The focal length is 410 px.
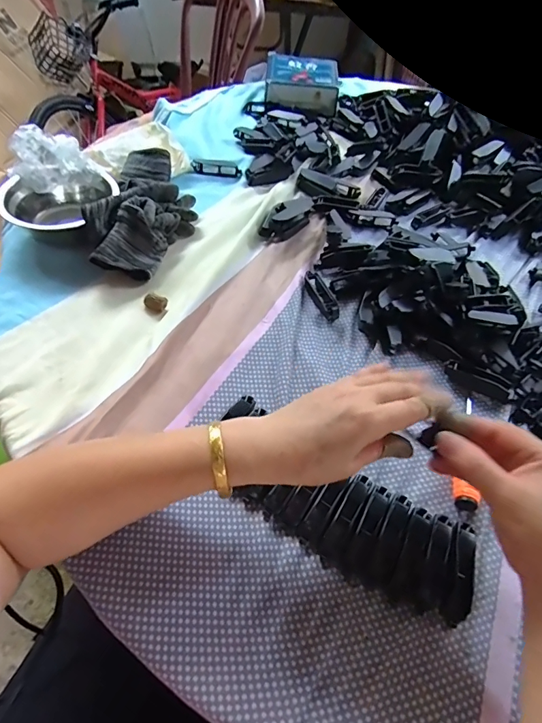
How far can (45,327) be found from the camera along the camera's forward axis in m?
0.443

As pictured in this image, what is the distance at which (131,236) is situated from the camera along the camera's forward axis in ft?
1.580

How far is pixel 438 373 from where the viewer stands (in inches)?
17.53

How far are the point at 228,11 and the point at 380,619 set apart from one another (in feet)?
5.976

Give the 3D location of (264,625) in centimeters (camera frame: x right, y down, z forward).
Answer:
(-0.5, 18.9, 29.2)

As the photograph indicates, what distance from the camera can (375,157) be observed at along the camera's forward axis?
701 mm

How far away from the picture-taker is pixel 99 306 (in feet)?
1.538

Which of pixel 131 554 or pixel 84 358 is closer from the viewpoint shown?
pixel 131 554

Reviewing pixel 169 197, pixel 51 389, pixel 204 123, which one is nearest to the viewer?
pixel 51 389

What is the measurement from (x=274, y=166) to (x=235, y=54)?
3.732 ft

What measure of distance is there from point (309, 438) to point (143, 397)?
0.636 ft

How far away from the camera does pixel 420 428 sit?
303 mm

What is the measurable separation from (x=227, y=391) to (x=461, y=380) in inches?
9.70

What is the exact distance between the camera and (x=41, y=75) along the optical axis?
6.054 feet

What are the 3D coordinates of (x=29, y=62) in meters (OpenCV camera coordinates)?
(-1.068, -1.321, 1.809)

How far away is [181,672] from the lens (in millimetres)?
275

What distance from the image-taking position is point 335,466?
10.69 inches

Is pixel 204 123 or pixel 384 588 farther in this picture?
pixel 204 123

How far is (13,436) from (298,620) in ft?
0.940

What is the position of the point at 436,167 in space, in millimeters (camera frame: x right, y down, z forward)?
(265, -311, 656)

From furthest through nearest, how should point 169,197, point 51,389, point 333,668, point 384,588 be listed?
point 169,197 → point 51,389 → point 384,588 → point 333,668

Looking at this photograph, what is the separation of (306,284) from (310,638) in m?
0.360

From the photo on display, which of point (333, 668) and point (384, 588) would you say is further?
point (384, 588)
